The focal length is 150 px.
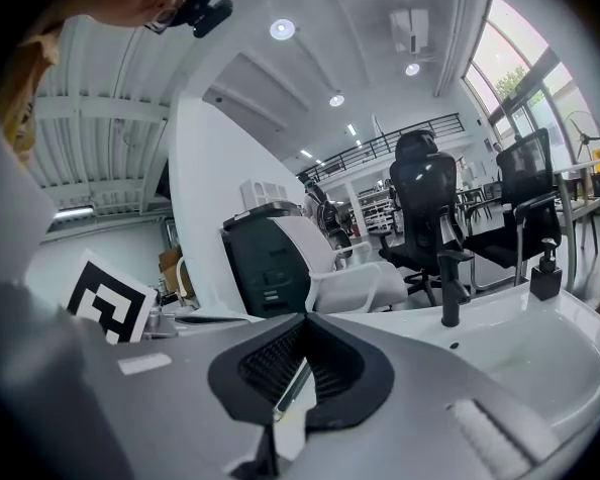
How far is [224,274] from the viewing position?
3.251 feet

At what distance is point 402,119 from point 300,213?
5613 mm

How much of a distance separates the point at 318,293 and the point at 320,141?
6083 mm

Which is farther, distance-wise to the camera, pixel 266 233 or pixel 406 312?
pixel 266 233

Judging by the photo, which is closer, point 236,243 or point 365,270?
point 365,270

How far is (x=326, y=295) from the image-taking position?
69.2cm

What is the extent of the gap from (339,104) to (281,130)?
2.35 meters

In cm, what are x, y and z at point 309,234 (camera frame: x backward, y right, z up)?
(-88.1, 5.6, 2.9)

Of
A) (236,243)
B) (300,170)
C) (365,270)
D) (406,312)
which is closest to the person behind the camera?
(406,312)

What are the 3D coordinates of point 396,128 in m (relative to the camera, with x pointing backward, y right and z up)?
(-3.901, 3.221, 3.768)

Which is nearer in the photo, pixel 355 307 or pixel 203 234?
pixel 355 307

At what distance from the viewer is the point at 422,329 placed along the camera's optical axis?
0.873ft

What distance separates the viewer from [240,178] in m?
2.37

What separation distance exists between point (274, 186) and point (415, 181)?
261.7 centimetres

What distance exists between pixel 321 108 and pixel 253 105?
2271mm

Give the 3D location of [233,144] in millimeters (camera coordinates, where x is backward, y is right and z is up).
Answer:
(-2382, -1211, 1735)

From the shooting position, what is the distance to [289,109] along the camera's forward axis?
4281 millimetres

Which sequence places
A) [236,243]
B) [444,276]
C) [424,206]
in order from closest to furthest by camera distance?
[444,276] < [424,206] < [236,243]

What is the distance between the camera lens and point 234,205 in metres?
2.14

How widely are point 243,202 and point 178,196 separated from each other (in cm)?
157.6

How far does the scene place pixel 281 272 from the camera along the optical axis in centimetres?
96.5

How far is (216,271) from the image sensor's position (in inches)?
37.18

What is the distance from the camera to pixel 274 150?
18.704 feet
